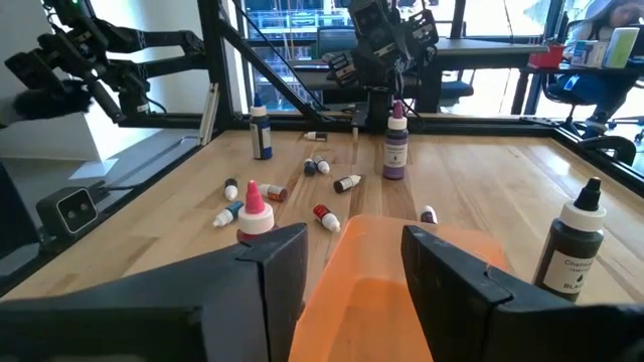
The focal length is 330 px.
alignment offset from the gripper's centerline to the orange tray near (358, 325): 14 millimetres right; 153 millimetres down
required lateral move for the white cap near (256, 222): left
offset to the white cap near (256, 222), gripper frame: 67 millimetres left; 61 millimetres down; 127 millimetres forward
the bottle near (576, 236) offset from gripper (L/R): 155 millimetres right
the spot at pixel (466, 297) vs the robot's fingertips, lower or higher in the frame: lower
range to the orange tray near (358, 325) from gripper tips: 194 millimetres
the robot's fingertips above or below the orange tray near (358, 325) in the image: above
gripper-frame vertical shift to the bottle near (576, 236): 55 millimetres down
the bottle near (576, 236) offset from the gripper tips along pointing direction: 94 millimetres
